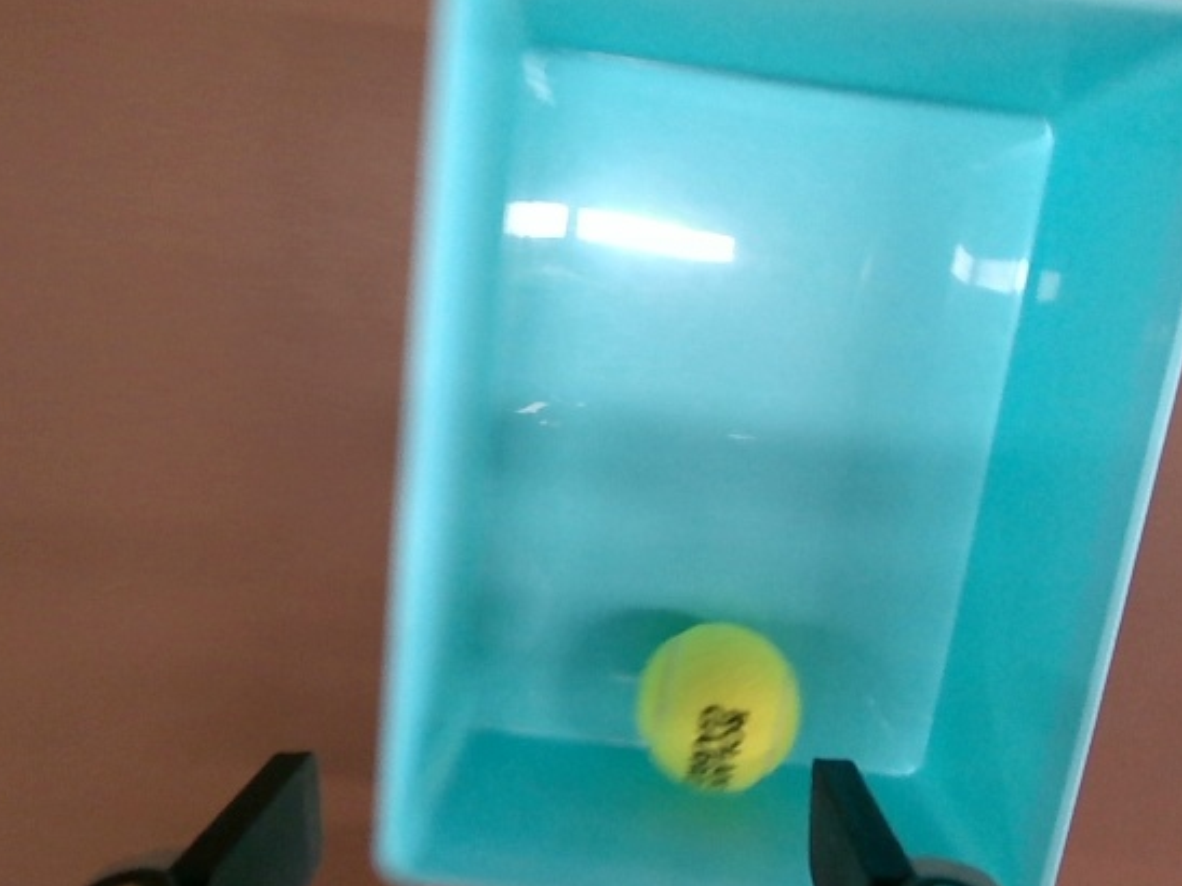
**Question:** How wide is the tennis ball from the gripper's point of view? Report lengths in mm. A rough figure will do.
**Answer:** 65

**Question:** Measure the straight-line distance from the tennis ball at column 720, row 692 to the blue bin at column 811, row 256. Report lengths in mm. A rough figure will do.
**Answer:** 184

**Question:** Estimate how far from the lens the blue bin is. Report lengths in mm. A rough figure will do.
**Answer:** 352

